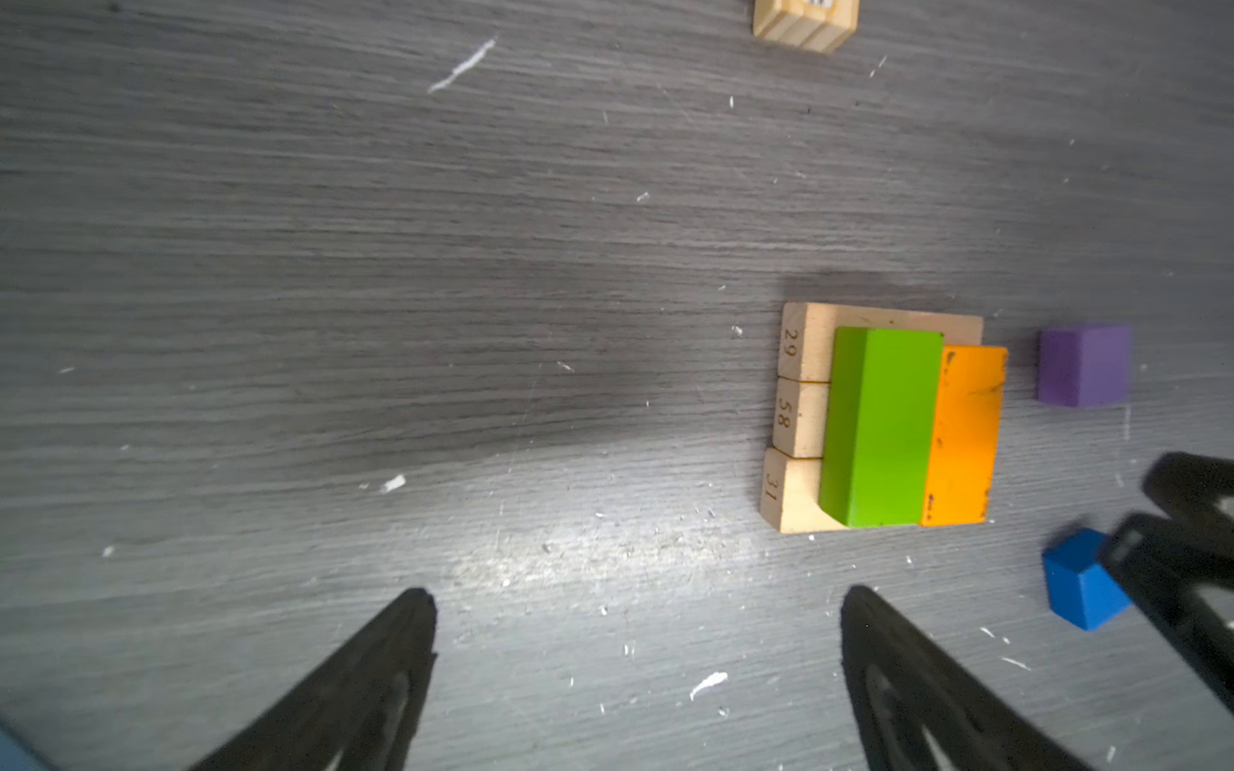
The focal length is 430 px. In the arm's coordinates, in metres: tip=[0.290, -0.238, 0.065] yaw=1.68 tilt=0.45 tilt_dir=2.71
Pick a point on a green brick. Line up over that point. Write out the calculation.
Green brick: at (884, 365)
Spot straight below the gripper: (587, 515)
Gap right in the picture ≈ 0.088 m
Gap up in the picture ≈ 0.048 m
Picture right, in the arm's axes = (cos(yaw), sin(yaw)) = (cos(1.68), sin(1.68)) = (-0.109, 0.994)
Picture up, in the arm's axes = (-sin(yaw), cos(yaw)) = (-0.994, -0.109)
Move = gap right × picture right + gap up × picture up = 0.088 × (-0.109, 0.994) + 0.048 × (-0.994, -0.109) = (-0.057, 0.082) m
Goal = tip + move = (0.290, -0.238) + (-0.057, 0.082) = (0.233, -0.156) m
Distance to move = √((-0.057)² + 0.082²) = 0.100 m
Already lined up (within 0.02 m)? 0.100 ≥ 0.02, so no
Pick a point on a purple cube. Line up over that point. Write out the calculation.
Purple cube: at (1086, 354)
Spot straight below the gripper: (587, 515)
Gap right in the picture ≈ 0.197 m
Gap up in the picture ≈ 0.049 m
Picture right, in the arm's axes = (cos(yaw), sin(yaw)) = (cos(1.68), sin(1.68)) = (-0.109, 0.994)
Picture up, in the arm's axes = (-sin(yaw), cos(yaw)) = (-0.994, -0.109)
Move = gap right × picture right + gap up × picture up = 0.197 × (-0.109, 0.994) + 0.049 × (-0.994, -0.109) = (-0.070, 0.190) m
Goal = tip + move = (0.290, -0.238) + (-0.070, 0.190) = (0.220, -0.048) m
Distance to move = √((-0.070)² + 0.190²) = 0.202 m
Already lined up (within 0.02 m)? 0.202 ≥ 0.02, so no
